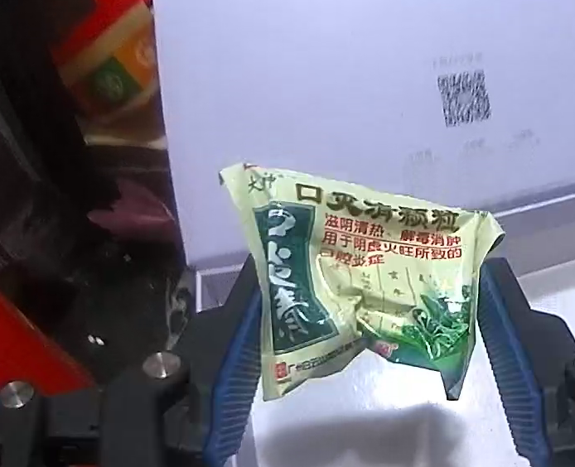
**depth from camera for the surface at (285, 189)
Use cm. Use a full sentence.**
Measured from the camera, the surface at (285, 189) is 11.6 centimeters away.

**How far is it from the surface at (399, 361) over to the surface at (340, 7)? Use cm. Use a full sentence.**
The Euclidean distance from the surface at (399, 361) to the surface at (340, 7) measures 13.1 centimeters.

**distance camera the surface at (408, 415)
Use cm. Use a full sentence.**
Measured from the camera, the surface at (408, 415) is 19.5 centimeters away.

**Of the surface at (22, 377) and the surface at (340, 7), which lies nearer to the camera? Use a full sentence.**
Between the surface at (22, 377) and the surface at (340, 7), the one more in the foreground is the surface at (22, 377).

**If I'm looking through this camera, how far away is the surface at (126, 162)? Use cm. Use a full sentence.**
The camera sees the surface at (126, 162) at a depth of 22.9 centimeters.

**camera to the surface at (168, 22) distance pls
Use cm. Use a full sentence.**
From the viewpoint of this photo, the surface at (168, 22) is 17.9 centimeters away.

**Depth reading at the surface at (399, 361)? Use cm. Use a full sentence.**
The picture puts the surface at (399, 361) at a depth of 10.6 centimeters.

